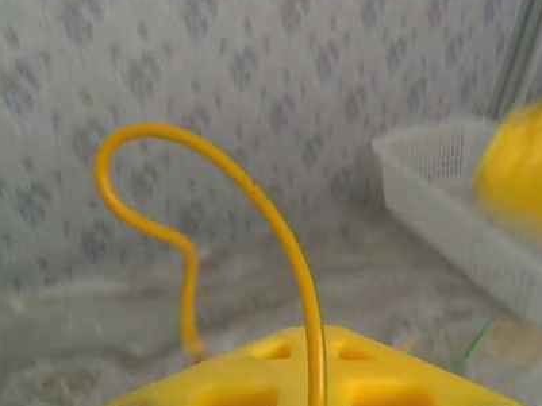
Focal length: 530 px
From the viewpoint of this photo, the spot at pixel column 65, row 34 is 48.7 centimeters away.
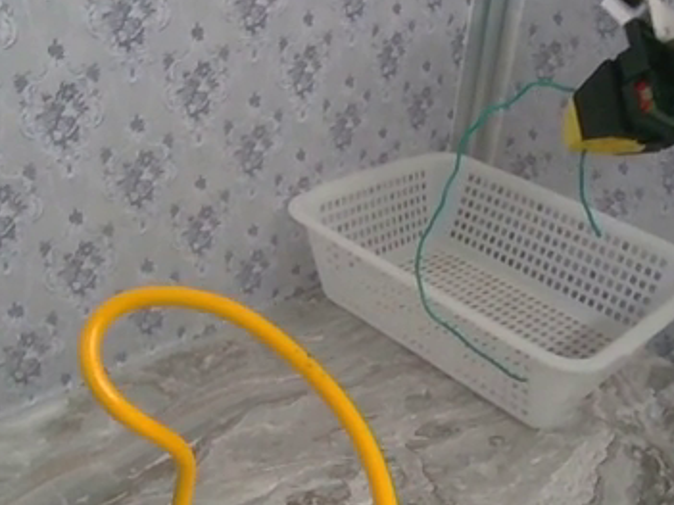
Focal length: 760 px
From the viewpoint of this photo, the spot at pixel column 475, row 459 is 59.8 centimeters away.
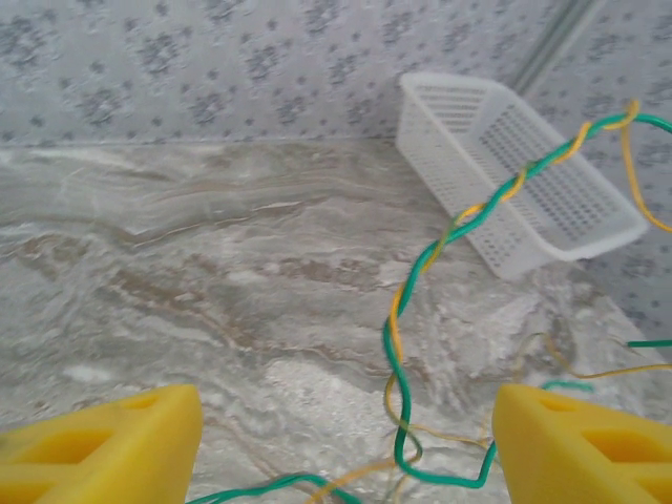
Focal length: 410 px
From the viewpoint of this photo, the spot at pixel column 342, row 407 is 36.4 centimeters away.
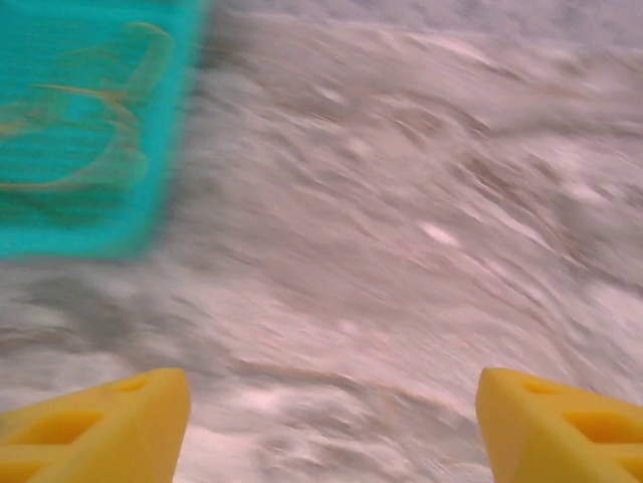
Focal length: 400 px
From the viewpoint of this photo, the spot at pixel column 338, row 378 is 28.4 centimeters away.
